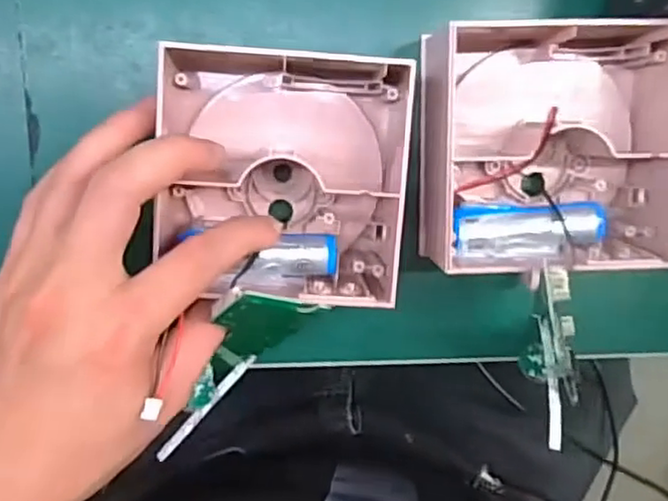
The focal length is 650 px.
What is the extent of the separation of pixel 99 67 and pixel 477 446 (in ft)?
1.174

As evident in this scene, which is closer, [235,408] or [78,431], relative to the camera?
[78,431]

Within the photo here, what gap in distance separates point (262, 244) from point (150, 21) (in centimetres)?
11.3

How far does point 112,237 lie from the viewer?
9.13 inches

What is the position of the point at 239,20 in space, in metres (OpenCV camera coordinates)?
(-0.043, -0.105, 0.295)

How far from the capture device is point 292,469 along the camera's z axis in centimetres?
47.1

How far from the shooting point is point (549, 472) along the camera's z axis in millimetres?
494

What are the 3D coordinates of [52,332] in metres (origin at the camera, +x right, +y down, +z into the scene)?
(-0.099, 0.029, 0.227)

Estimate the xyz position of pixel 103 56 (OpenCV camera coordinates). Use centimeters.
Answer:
(-10.4, -8.7, 28.9)

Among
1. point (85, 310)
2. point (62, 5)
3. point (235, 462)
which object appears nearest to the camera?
point (85, 310)

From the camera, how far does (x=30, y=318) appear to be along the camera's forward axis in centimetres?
22.8

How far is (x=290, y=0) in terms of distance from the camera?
299mm

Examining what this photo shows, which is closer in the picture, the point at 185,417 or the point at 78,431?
the point at 78,431

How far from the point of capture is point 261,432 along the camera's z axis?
471 mm

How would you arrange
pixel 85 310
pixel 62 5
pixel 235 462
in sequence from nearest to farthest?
pixel 85 310
pixel 62 5
pixel 235 462

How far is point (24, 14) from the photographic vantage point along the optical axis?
28.4cm

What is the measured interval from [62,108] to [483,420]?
0.352 metres

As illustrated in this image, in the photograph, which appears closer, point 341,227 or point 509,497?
point 341,227

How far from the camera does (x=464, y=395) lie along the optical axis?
18.72 inches

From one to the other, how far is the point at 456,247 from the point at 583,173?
71 millimetres

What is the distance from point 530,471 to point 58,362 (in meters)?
0.376

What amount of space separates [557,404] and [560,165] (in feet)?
0.356

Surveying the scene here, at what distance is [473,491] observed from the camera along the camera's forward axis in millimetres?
466
